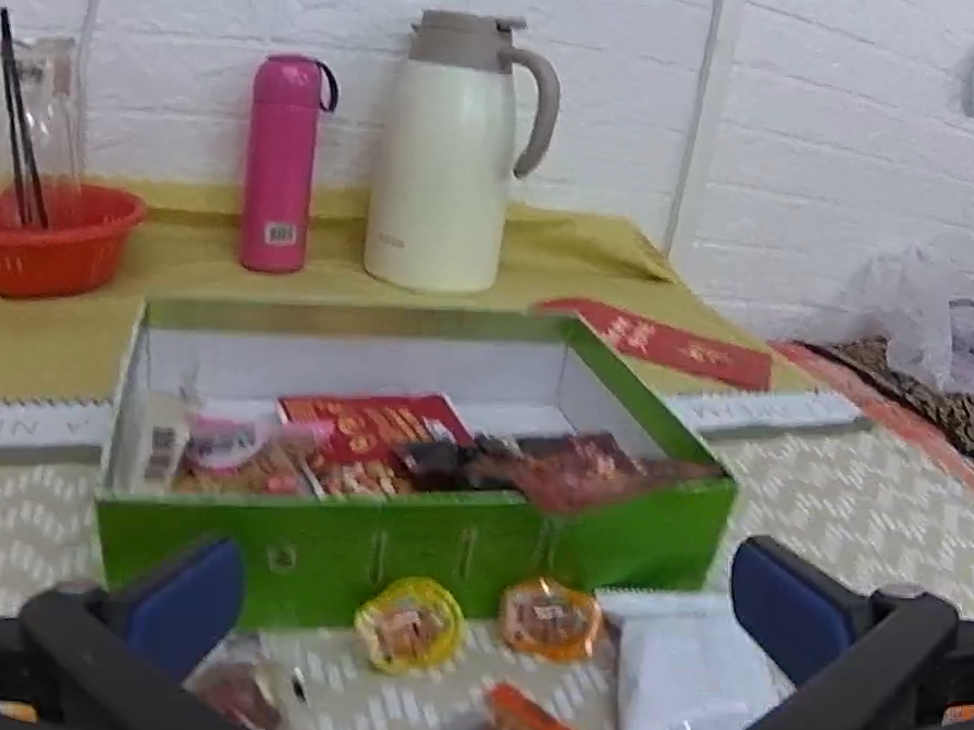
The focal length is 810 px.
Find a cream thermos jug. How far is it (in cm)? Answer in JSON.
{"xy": [448, 158], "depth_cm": 71.6}
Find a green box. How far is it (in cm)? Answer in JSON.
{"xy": [410, 560], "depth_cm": 32.5}
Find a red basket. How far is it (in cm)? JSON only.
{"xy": [46, 239], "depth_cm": 54.6}
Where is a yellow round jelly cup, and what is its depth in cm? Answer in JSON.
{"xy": [410, 622], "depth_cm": 32.0}
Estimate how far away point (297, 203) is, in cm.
72.6
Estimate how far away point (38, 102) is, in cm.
56.1
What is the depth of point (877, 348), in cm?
109.1
